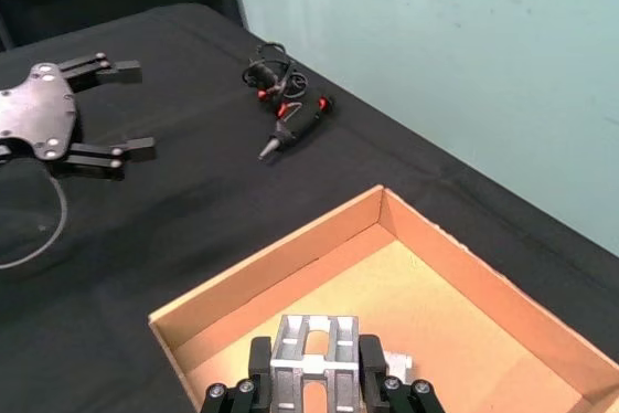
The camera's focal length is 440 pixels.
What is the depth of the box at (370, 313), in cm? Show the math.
Actual span ~ 24.3 cm
Edges: (209, 281), (613, 362)
Span in the image = sqrt((613 - 209)**2 + (362 - 281)**2) = 412 px
Depth = focal length * actual span / span in the image = 440 * 24.3 / 412 = 26.0 cm
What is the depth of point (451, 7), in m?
0.662
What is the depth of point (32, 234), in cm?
37.6
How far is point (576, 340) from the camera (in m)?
0.254
